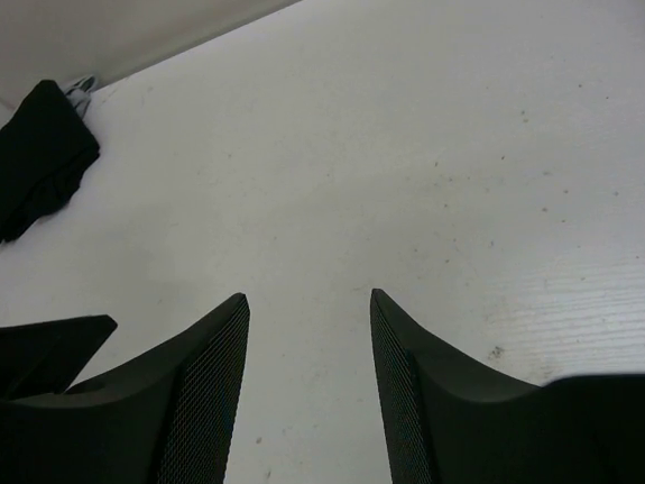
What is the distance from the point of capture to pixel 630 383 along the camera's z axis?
0.109ft

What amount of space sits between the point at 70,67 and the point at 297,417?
0.68m

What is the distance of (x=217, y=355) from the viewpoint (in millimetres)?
105

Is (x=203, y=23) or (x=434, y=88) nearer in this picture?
(x=434, y=88)

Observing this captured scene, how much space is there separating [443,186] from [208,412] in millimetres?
305

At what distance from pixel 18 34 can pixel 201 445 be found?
78.0 centimetres

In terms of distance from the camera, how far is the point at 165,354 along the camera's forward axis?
93 millimetres

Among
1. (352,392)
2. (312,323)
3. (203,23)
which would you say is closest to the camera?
(352,392)

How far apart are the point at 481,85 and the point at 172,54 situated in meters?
0.47

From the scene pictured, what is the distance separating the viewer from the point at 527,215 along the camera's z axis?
0.32m

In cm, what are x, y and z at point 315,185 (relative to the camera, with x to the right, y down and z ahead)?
(-0.6, -5.4, 42.3)

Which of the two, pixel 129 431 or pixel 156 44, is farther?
pixel 156 44

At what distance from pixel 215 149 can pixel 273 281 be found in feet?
0.63

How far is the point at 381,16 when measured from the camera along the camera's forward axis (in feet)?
1.52

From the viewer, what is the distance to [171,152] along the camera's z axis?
0.55 metres

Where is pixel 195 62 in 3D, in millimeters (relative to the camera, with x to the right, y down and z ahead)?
(-171, -242, 593)

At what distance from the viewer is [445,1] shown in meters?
0.43

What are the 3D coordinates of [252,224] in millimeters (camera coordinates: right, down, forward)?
(-70, -18, 443)

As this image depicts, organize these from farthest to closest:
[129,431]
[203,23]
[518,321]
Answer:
[203,23]
[518,321]
[129,431]

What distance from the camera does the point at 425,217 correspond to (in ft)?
1.18

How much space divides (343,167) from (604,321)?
0.24 metres

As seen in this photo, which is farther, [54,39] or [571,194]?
[54,39]

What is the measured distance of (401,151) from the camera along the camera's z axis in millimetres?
393
